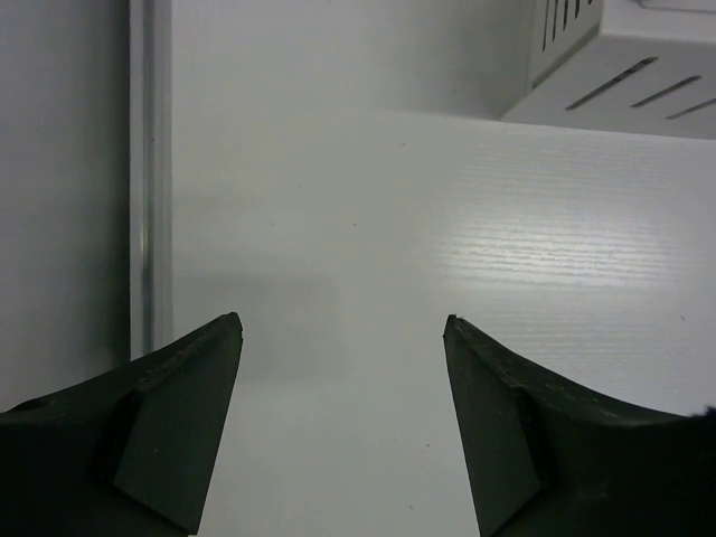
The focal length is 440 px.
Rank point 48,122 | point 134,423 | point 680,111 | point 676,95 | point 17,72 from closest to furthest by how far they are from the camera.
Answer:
point 134,423 → point 676,95 → point 680,111 → point 17,72 → point 48,122

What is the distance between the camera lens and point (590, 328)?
30.8cm

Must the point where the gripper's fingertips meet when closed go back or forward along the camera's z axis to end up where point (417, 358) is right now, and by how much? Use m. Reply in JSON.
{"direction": "forward", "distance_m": 0.160}

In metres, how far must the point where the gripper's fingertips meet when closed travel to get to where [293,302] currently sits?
0.16

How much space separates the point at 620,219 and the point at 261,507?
32.8cm

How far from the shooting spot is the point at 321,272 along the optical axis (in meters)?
0.31

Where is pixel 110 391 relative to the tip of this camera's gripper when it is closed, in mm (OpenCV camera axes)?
(-41, 5, -67)

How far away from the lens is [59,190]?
1.049ft

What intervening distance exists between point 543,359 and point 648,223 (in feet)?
0.40

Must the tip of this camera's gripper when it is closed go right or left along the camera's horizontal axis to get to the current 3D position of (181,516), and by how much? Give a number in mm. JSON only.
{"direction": "left", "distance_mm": 36}

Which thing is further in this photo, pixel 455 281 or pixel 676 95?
pixel 455 281

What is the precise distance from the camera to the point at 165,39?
11.92 inches

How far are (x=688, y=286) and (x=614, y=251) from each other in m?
0.06

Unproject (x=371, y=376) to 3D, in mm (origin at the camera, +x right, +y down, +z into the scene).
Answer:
(7, 76, 310)

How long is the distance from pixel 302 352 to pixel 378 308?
6.2 cm

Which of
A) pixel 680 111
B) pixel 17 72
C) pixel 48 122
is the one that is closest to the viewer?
pixel 680 111

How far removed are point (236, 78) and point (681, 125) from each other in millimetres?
294

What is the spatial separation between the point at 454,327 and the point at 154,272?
0.24m

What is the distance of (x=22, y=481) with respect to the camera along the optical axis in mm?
57

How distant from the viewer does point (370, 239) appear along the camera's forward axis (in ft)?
1.00

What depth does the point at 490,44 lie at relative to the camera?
11.71 inches

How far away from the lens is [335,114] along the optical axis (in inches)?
11.81

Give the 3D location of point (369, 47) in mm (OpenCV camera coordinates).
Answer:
(5, -151, 298)

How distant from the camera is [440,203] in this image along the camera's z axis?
0.996 feet

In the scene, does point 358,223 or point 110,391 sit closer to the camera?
point 110,391

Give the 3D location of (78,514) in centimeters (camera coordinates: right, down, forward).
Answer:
(-4.5, 3.9, 6.9)

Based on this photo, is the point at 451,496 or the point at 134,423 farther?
the point at 451,496
